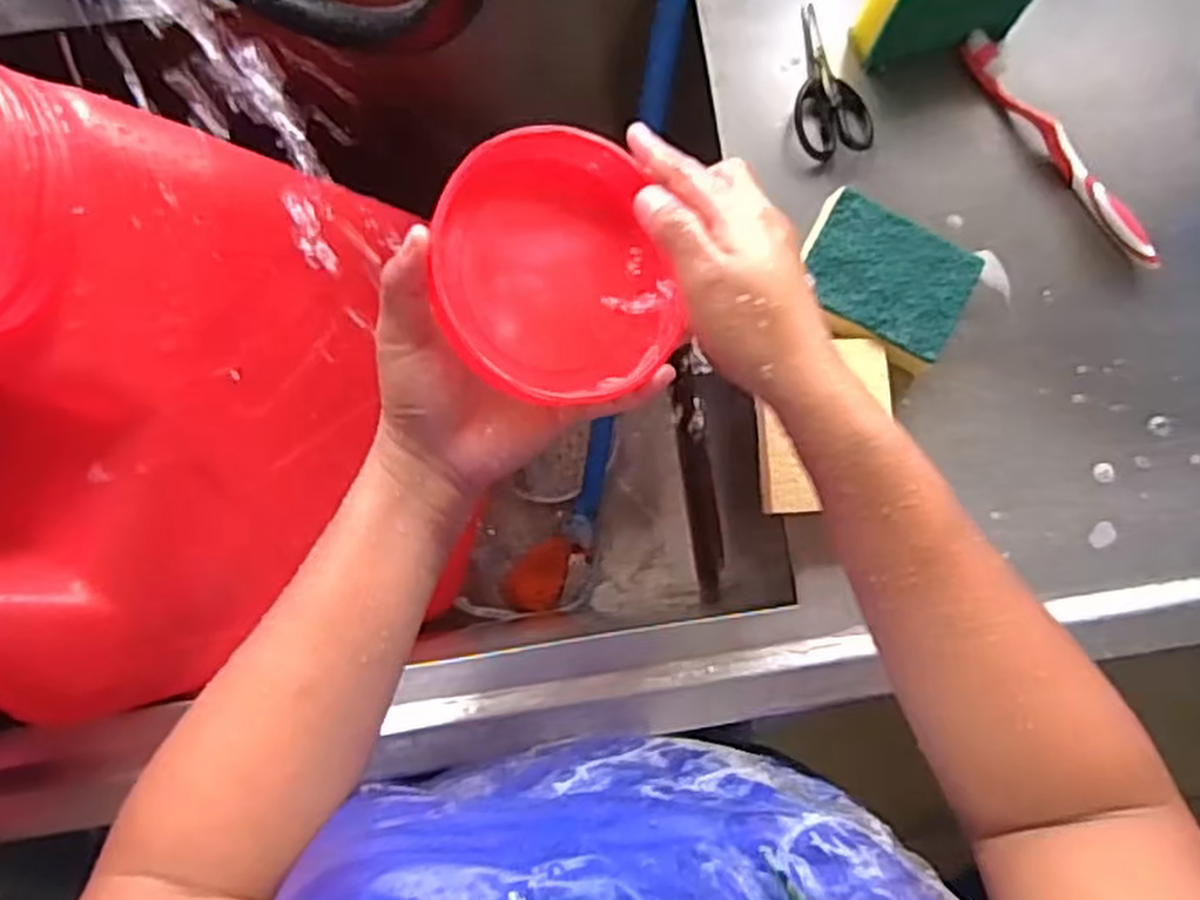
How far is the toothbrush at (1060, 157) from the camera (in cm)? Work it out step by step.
Edges: (966, 38), (1150, 267)
True size parallel to the image plane ≈ 18.7 cm
Apparent size = sqrt((1150 - 966)^2 + (267 - 38)^2) = 294 px
Focal length ≈ 860 px
Distance from the camera = focal length * true size / apparent size = 860 * 18.7 / 294 = 54.7 cm
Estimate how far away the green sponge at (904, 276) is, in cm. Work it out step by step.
Edges: (806, 238), (960, 317)
True size parallel to the image plane ≈ 10.5 cm
Apparent size = sqrt((960 - 806)^2 + (317 - 238)^2) = 173 px
Distance from the camera = focal length * true size / apparent size = 860 * 10.5 / 173 = 52.2 cm
